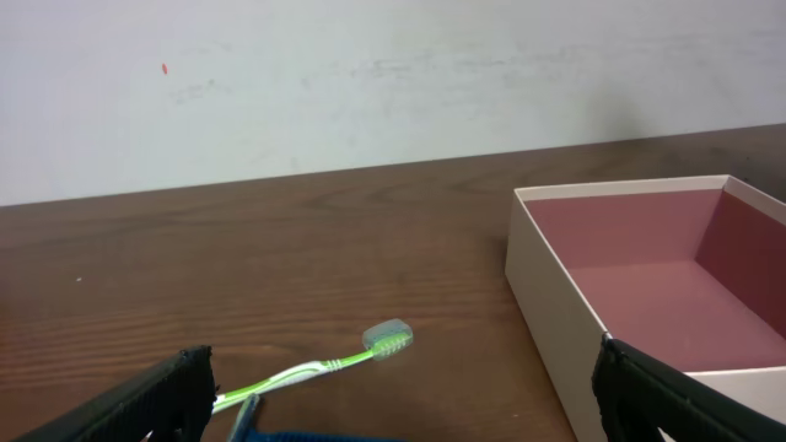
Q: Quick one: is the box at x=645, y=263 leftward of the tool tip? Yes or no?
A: no
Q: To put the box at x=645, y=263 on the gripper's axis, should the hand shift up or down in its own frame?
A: Go down.
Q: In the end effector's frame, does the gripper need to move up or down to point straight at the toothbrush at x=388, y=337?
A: Move down.
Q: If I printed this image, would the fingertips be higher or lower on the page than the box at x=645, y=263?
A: The fingertips are lower in the image.
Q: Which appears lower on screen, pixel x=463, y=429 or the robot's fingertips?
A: In the picture, pixel x=463, y=429 appears lower than the robot's fingertips.
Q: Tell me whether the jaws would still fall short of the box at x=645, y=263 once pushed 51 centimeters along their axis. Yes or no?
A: no
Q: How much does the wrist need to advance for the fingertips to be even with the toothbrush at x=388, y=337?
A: Around 17.1 centimeters to go.
